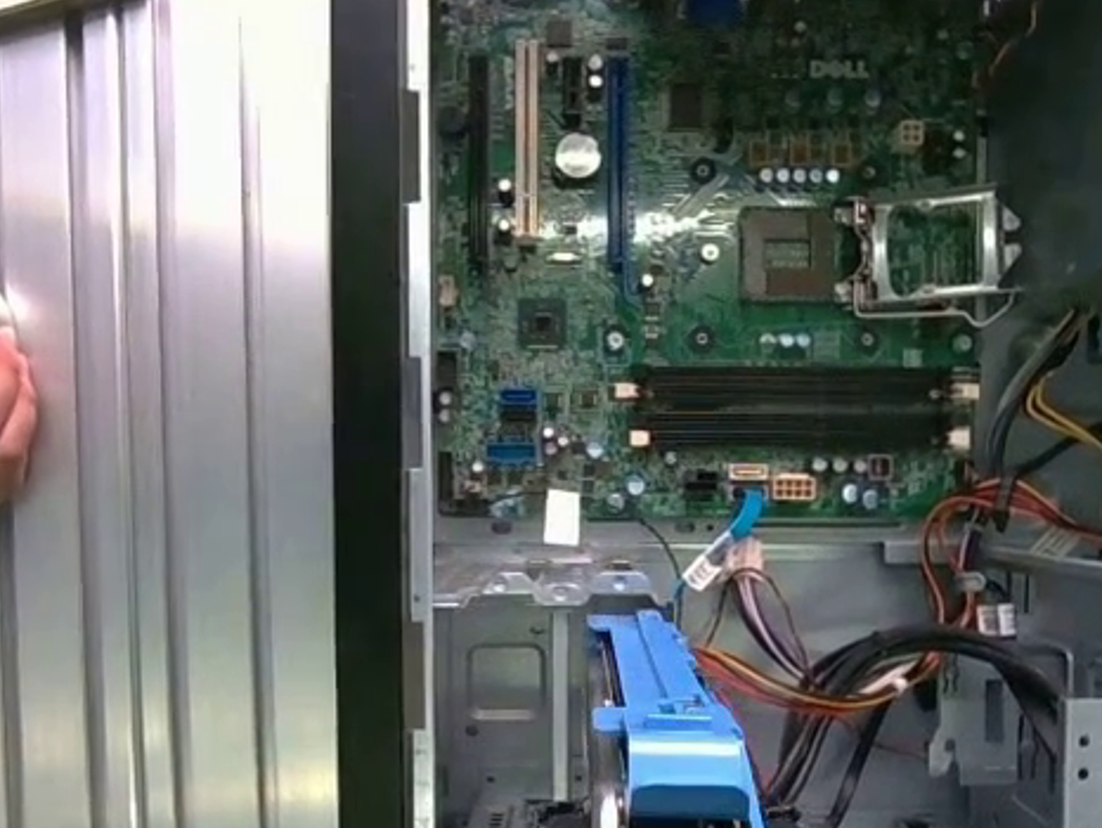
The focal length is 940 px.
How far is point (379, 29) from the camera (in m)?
0.26
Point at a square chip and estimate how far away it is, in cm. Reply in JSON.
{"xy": [786, 256], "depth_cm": 42.8}
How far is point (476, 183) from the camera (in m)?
0.42
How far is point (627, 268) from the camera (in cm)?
42.0
